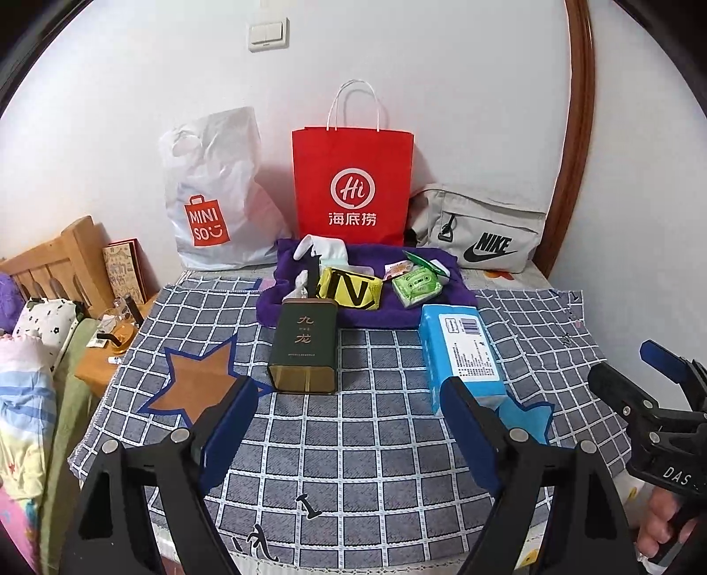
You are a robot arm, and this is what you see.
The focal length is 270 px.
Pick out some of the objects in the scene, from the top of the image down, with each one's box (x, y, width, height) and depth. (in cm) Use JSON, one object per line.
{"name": "red paper bag", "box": [292, 80, 122, 165], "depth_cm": 48.7}
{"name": "white plastic bag", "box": [159, 107, 132, 163], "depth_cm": 43.3}
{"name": "beige Nike bag", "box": [409, 184, 137, 88], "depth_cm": 52.4}
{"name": "purple towel", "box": [256, 239, 221, 90], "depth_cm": 40.8}
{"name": "yellow and black package", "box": [317, 267, 66, 43], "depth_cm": 45.9}
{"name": "green wipes pack", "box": [392, 267, 50, 42], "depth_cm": 45.0}
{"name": "blue and white box", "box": [419, 304, 88, 110], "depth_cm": 33.8}

